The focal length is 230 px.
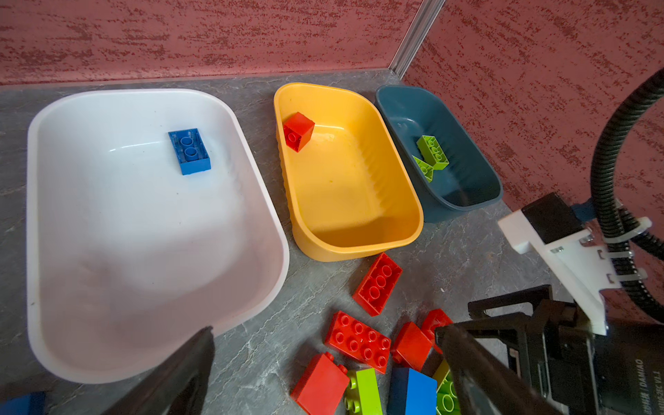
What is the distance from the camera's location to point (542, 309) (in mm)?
179

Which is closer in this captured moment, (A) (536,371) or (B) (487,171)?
(A) (536,371)

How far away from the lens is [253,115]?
1.209 ft

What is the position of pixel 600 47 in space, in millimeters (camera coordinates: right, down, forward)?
(430, -235, 371)

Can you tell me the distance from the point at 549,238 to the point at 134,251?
0.35 metres

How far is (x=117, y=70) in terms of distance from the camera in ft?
1.09

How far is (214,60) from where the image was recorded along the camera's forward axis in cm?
39.0

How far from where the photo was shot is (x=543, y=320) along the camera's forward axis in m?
0.16

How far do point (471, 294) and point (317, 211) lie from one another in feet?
0.81

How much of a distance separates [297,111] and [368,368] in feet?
1.07

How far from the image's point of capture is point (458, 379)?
8.6cm

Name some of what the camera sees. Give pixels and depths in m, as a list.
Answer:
- white tub (158, 233): 0.241 m

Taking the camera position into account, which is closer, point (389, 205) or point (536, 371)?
point (536, 371)

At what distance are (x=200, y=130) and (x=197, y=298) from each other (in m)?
0.19

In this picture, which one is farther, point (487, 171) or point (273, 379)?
point (487, 171)

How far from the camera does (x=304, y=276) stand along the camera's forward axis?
0.892 ft

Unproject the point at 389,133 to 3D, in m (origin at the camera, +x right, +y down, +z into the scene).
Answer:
(0.093, -0.105, 0.363)

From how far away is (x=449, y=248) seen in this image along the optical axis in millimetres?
366
